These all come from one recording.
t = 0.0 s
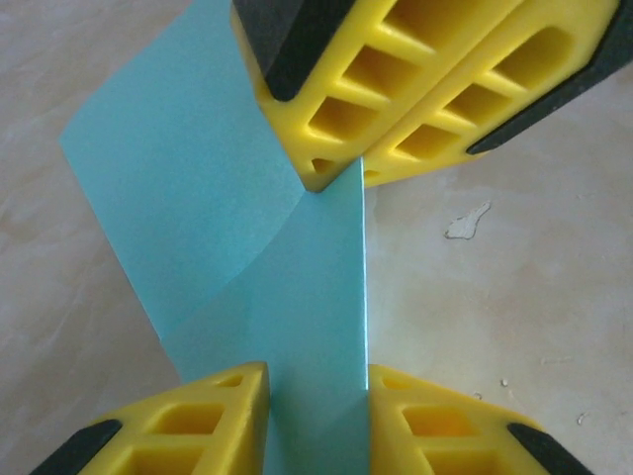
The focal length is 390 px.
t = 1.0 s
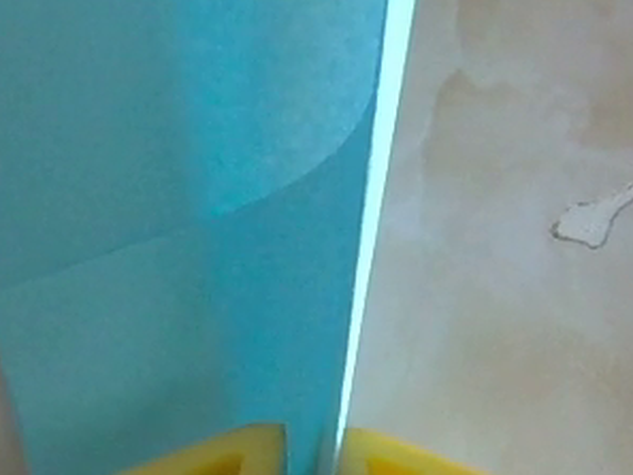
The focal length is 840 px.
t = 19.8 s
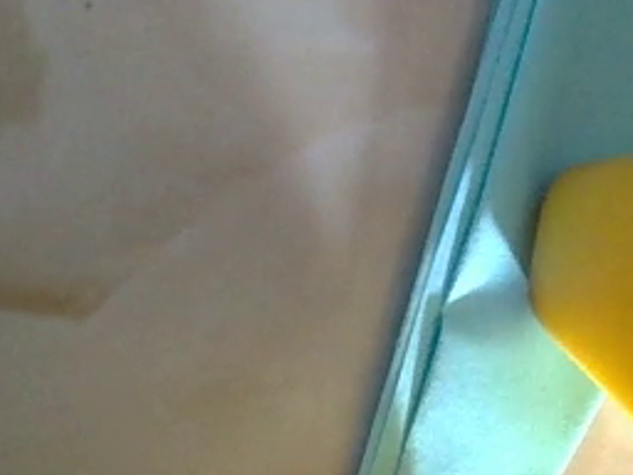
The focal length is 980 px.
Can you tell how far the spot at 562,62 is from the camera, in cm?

~9.1 centimetres

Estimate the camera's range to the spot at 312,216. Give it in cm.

~8.3 centimetres

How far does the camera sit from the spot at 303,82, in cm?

~8.0 centimetres

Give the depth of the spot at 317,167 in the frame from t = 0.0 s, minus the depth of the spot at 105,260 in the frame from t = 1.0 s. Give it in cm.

-3.0 centimetres

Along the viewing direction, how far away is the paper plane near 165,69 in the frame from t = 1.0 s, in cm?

~12.4 centimetres

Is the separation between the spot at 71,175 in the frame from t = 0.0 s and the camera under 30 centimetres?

Yes

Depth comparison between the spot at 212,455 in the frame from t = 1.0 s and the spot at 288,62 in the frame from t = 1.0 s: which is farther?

The spot at 288,62 in the frame from t = 1.0 s

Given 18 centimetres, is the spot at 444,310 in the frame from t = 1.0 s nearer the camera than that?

Yes

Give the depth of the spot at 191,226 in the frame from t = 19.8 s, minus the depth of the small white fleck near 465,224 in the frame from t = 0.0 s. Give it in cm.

-3.7 centimetres

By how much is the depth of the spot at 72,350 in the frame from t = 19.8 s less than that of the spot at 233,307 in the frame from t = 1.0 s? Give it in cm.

3.8 centimetres

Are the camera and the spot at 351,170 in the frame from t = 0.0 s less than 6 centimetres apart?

No

